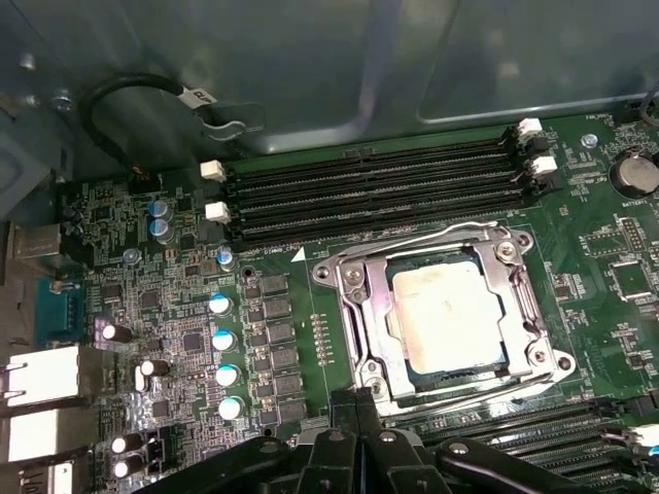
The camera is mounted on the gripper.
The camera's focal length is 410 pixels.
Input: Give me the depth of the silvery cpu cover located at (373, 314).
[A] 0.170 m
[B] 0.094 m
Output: A
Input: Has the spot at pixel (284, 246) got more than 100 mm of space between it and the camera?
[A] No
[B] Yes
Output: B
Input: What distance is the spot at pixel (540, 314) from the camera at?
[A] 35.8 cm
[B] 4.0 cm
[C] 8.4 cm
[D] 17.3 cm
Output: D
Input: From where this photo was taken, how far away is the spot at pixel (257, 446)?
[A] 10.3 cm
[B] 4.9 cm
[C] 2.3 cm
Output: A
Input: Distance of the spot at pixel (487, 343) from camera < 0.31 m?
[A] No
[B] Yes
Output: B
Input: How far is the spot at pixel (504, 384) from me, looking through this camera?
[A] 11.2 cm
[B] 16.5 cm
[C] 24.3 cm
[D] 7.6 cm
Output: B
